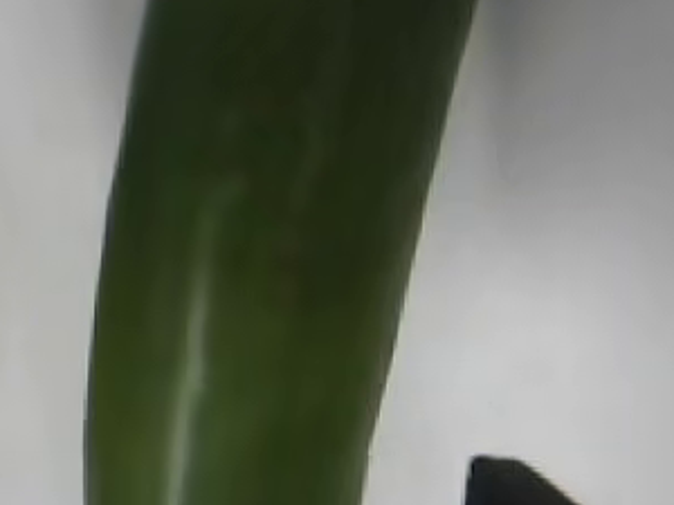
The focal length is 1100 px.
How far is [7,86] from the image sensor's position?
19.3 cm

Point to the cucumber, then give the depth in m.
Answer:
(277, 261), 0.151 m

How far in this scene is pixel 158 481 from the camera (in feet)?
0.520

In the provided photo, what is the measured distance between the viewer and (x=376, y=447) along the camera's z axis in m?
0.199

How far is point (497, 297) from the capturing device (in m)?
0.187

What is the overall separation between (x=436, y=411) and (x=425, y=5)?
0.245 feet

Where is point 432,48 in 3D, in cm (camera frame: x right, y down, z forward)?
(1.3, -2.8, 15.5)

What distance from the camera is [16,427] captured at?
0.212m

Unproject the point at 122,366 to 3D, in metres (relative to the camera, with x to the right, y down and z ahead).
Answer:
(-0.031, 0.017, 0.157)

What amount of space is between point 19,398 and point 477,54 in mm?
107

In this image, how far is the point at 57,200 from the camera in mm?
197

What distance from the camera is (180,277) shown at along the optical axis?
15.1 centimetres

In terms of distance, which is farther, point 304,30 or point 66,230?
point 66,230

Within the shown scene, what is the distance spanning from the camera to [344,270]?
0.157m

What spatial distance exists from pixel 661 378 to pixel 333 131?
2.92 inches

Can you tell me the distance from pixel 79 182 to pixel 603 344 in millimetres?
93
